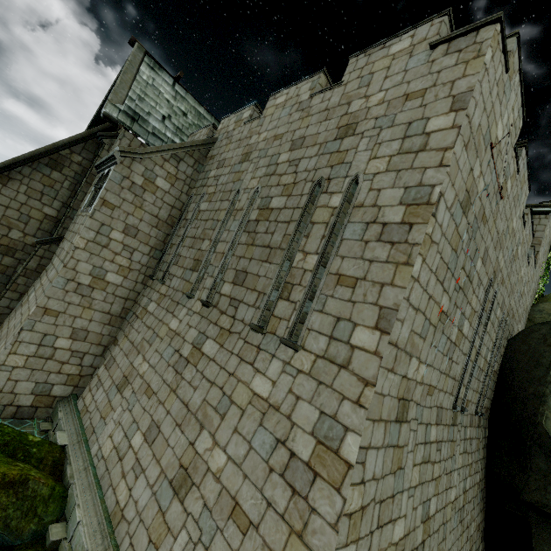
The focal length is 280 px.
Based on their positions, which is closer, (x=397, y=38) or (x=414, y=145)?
(x=414, y=145)

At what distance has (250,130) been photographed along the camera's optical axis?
9.74 metres

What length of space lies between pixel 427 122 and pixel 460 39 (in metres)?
1.83

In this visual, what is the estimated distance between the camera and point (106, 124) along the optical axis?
1213 centimetres

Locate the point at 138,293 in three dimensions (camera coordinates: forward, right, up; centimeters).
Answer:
(1061, -520, -68)

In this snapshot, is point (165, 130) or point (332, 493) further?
point (165, 130)

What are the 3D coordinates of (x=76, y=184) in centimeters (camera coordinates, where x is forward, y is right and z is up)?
(1210, -862, 392)

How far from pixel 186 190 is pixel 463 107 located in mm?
9375

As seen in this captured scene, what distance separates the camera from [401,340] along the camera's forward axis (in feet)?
13.9

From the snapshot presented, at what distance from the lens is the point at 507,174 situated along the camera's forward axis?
22.9 ft

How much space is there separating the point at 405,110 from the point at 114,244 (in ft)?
31.2

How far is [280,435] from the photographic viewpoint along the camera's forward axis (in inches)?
170

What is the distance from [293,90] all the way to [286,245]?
572 centimetres

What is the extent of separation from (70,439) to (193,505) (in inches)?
198

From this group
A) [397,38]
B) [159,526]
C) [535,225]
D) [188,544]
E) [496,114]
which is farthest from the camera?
[535,225]

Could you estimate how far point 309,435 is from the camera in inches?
160

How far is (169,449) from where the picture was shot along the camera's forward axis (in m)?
5.49

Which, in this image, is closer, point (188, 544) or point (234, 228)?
point (188, 544)

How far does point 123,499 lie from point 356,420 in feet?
16.5

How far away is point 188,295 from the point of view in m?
8.12

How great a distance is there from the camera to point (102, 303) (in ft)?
32.2

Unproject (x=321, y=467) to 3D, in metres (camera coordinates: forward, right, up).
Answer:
(3.75, 0.61, -2.57)

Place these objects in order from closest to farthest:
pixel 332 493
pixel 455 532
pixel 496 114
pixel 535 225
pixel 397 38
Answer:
pixel 332 493, pixel 496 114, pixel 397 38, pixel 455 532, pixel 535 225
